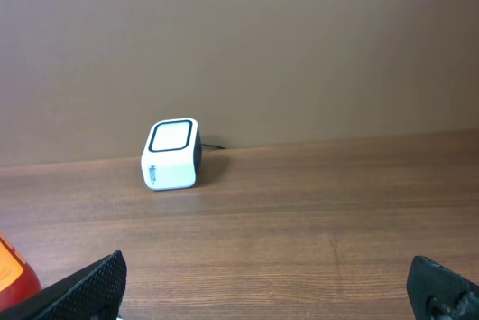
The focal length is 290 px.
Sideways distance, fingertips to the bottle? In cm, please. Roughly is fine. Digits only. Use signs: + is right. -24
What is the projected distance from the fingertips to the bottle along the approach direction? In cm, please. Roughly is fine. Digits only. 13
